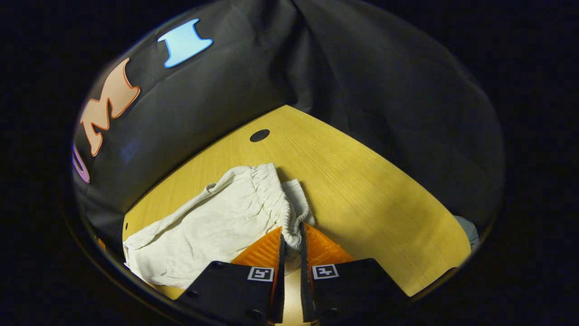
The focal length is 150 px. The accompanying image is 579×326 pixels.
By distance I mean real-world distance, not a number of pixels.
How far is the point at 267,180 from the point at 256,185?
20mm

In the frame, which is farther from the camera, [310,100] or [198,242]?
[310,100]

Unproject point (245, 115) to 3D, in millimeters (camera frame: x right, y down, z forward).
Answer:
(-154, -202, 456)

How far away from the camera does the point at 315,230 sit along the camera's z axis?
0.394 ft

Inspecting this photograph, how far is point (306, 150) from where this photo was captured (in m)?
0.265

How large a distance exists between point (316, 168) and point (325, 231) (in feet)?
0.372

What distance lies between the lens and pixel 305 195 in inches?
7.60

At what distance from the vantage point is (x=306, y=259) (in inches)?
3.11

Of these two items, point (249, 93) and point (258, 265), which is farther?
point (249, 93)

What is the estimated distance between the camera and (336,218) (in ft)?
0.513

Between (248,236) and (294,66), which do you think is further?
(294,66)

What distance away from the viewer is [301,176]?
0.726 feet

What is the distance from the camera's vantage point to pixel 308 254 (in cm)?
8.5

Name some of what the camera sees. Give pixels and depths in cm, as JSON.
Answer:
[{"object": "gathered elastic waist", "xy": [276, 194], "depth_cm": 16.9}, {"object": "trousers", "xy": [203, 231], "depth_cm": 16.8}]

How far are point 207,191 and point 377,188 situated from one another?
0.256 m

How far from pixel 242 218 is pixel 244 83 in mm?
431

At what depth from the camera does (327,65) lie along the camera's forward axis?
417mm

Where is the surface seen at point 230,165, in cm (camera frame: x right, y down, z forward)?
(-13.4, -0.3, 30.5)
